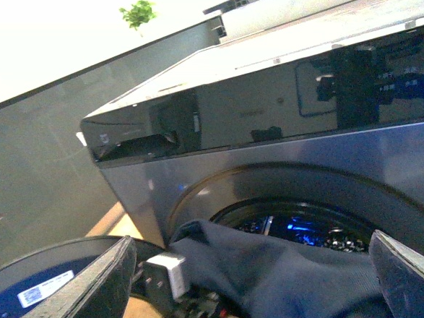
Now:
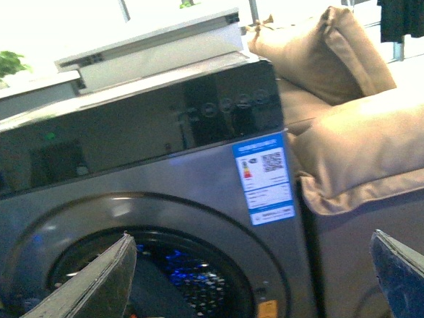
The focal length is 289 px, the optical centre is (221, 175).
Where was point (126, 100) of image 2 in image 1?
[321, 57]
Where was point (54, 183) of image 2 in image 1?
[222, 147]
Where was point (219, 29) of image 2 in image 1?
out of view
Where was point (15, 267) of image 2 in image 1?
[174, 219]
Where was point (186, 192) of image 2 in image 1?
[371, 173]
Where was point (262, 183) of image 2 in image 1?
out of view
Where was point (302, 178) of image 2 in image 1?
out of view
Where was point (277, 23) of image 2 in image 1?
out of view
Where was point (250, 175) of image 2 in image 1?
out of view
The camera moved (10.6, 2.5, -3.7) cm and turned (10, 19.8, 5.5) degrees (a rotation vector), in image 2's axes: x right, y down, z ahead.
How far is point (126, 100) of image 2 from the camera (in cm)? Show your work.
Match in image 1: (321, 57)
Lens distortion: small
Without the rotation = (321, 57) rotated by (-10, -19.8, -5.5) degrees = (207, 113)
Parallax in x = 207 − 126 = 81 px
Pixels from centre = 207 − 221 = -14 px
Depth = (focal length × move right − pixels from centre × move ahead) / parallax = (289 × 10.6 − (-14) × (-3.7)) / 81 = (3063.4 − 51.8) / 81 = 3011.6 / 81 = 37.2 cm
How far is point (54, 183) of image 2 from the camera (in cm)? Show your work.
Match in image 1: (222, 147)
Lens distortion: small
Without the rotation = (222, 147) rotated by (-10, -19.8, -5.5) degrees = (118, 203)
Parallax in x = 118 − 54 = 64 px
Pixels from centre = 118 − 221 = -103 px
Depth = (focal length × move right − pixels from centre × move ahead) / parallax = (289 × 10.6 − (-103) × (-3.7)) / 64 = (3063.4 − 381.1) / 64 = 2682.3 / 64 = 41.9 cm
